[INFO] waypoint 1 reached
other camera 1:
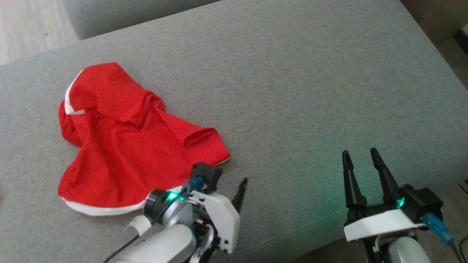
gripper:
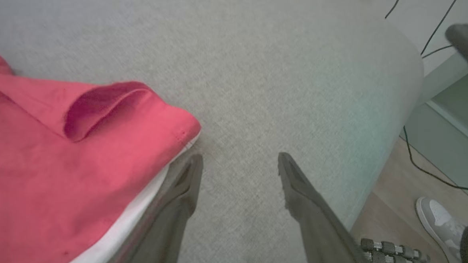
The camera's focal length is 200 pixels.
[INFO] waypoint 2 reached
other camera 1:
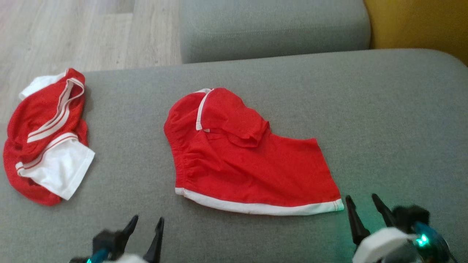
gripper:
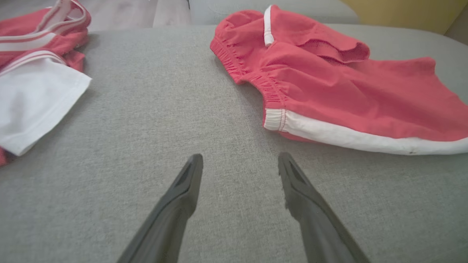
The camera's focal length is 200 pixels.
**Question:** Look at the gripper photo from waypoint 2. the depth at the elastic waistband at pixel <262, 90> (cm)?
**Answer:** 17.6 centimeters

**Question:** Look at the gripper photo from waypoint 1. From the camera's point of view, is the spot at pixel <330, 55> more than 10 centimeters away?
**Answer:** yep

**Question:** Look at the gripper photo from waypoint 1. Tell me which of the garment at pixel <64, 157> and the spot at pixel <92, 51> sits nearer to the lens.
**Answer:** the garment at pixel <64, 157>

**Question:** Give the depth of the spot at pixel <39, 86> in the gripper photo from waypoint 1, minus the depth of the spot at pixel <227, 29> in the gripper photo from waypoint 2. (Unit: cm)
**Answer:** -12.5 centimeters

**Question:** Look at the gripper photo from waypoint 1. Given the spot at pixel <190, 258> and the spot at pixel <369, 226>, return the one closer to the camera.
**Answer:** the spot at pixel <190, 258>

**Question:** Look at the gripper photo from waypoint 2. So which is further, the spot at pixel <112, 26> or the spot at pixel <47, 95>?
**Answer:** the spot at pixel <112, 26>

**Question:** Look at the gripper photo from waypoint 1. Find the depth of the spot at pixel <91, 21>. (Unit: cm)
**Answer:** 20.4 centimeters

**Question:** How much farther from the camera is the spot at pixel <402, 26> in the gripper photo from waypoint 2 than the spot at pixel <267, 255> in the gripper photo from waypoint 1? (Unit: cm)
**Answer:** 50.1 centimeters

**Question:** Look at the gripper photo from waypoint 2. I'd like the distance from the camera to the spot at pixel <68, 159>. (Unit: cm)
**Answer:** 16.7 centimeters

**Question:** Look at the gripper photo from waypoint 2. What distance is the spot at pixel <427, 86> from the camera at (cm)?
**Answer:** 25.5 centimeters

